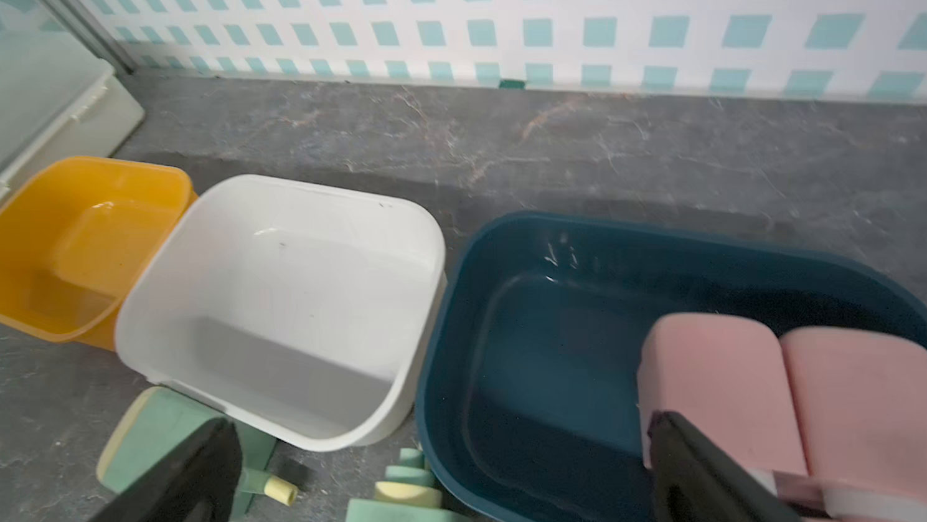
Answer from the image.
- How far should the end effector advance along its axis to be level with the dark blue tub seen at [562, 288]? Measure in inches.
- 7.9 inches
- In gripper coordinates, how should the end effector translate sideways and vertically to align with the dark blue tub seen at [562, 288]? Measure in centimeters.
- 9.2 centimeters to the right, then 10.3 centimeters down
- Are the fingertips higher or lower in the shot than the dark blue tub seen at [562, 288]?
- lower
